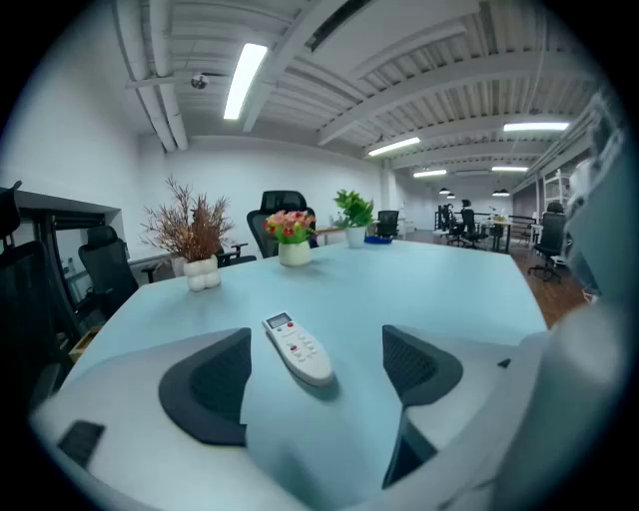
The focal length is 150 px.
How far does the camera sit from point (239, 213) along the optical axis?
2764mm

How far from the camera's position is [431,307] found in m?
0.256

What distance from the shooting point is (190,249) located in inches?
14.52

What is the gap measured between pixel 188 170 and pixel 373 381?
3606 mm

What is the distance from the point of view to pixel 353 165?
413.4 centimetres

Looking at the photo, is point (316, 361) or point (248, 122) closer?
point (316, 361)

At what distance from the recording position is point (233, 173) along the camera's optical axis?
256.1cm

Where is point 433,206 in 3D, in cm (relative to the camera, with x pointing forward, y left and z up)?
(496.5, -451.2, 186.9)

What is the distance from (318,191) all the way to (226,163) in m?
2.168

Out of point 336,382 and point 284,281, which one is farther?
point 284,281

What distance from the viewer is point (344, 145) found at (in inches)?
151.53

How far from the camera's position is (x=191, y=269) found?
14.98 inches

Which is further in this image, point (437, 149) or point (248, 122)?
point (437, 149)

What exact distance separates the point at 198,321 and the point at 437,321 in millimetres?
479

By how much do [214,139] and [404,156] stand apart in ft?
18.232

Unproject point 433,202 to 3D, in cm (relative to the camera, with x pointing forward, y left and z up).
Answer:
(494.9, -452.1, 203.1)

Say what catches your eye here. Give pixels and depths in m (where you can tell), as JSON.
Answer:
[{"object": "pale blue table", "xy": [460, 289]}, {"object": "green plant", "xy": [351, 214], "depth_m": 0.800}, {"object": "flower pot", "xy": [293, 237], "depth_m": 0.561}, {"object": "remote control stand dried twigs", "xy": [193, 239], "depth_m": 0.365}]

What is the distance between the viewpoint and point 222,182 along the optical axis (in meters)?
2.487
